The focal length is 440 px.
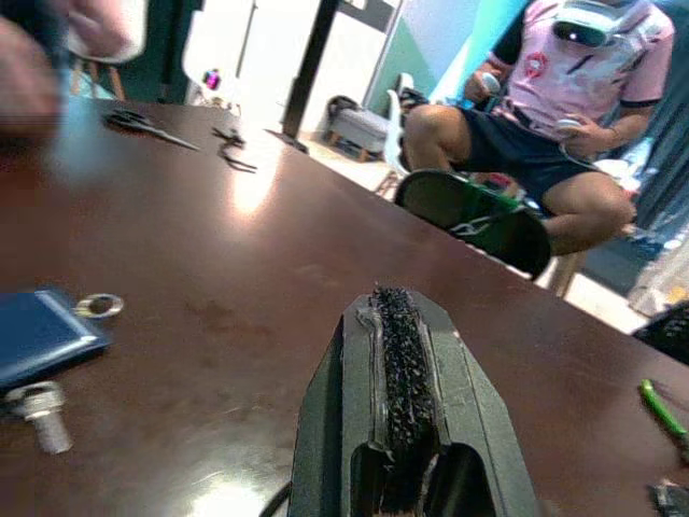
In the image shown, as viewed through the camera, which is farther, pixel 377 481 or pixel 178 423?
pixel 178 423

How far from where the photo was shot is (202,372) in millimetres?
276

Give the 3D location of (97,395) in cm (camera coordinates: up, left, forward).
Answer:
(-7.8, 13.6, 23.7)

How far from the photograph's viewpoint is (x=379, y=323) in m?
0.09

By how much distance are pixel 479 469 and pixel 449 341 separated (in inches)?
0.94

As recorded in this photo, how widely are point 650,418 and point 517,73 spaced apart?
42.26 inches

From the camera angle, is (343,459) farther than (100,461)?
No

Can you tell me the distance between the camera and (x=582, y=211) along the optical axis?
1026 mm

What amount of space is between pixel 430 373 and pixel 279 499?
18.0 centimetres

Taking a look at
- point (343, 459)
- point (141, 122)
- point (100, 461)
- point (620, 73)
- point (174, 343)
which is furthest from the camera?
point (620, 73)

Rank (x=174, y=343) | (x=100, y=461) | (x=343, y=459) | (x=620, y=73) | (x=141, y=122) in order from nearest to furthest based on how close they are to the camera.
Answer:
(x=343, y=459) < (x=100, y=461) < (x=174, y=343) < (x=141, y=122) < (x=620, y=73)

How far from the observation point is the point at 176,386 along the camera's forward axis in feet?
0.85

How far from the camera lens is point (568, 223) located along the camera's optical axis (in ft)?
3.42

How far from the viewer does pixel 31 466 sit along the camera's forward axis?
19.5cm

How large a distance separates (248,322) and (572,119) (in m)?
1.12

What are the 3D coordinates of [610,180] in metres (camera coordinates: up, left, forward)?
(0.171, -0.628, 1.022)

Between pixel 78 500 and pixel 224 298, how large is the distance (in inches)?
7.02

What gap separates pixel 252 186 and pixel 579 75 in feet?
3.18

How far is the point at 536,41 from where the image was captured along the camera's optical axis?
1.15m

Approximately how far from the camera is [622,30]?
1.05 meters

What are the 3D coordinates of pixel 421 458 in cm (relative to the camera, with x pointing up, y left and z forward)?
(-3.3, -1.2, 7.0)

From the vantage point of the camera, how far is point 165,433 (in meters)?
0.23

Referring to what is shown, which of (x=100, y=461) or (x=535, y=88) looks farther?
(x=535, y=88)
